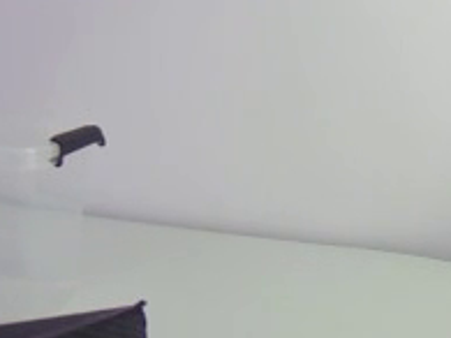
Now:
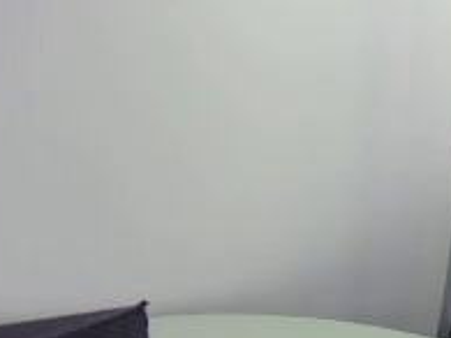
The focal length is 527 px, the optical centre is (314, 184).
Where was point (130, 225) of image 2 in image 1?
[342, 141]
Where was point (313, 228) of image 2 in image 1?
out of view
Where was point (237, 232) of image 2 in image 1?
[450, 169]
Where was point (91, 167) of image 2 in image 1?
[312, 74]
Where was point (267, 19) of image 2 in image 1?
out of view
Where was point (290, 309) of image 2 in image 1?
out of view
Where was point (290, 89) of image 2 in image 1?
out of view
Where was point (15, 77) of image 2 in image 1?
out of view
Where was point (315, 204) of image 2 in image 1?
out of view
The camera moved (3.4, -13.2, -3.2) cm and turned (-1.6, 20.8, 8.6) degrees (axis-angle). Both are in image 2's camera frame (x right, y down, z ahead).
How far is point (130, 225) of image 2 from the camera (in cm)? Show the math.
Match in image 1: (342, 141)
Lens distortion: too large to triangulate
Depth ≈ 76.7 cm
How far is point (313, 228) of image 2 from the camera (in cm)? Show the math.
Match in image 1: out of view, so can't triangulate
Depth ≈ 90.1 cm
